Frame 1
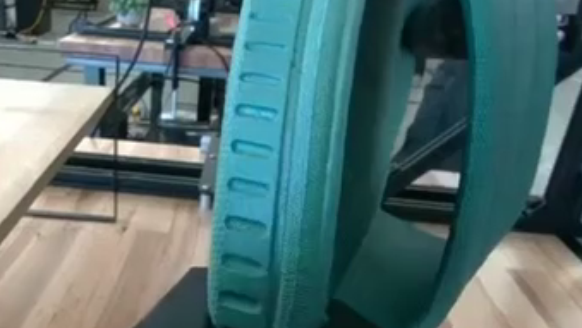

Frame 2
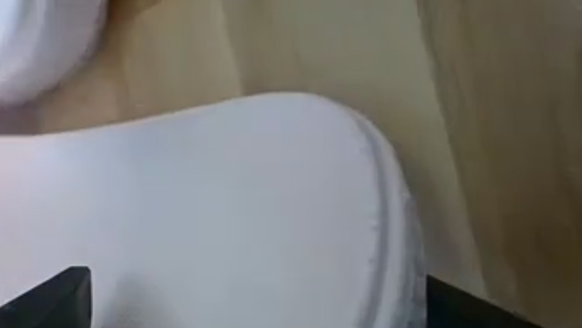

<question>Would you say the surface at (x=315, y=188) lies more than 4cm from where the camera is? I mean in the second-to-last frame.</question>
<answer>Yes.</answer>
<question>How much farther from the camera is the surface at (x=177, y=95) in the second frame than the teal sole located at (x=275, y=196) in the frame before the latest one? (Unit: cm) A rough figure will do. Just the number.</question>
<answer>6</answer>
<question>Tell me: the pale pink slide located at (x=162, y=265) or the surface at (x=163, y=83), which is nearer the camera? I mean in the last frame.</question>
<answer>pale pink slide located at (x=162, y=265)</answer>
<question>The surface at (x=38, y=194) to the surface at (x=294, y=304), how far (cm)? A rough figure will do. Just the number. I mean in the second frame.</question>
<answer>8</answer>
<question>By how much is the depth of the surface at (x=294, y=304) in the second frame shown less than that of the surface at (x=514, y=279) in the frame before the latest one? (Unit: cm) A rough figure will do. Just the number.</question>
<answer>49</answer>
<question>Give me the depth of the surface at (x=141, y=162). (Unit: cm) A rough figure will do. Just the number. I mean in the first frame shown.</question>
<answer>71</answer>
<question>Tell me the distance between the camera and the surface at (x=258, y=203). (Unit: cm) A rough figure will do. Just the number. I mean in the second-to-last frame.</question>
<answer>8</answer>
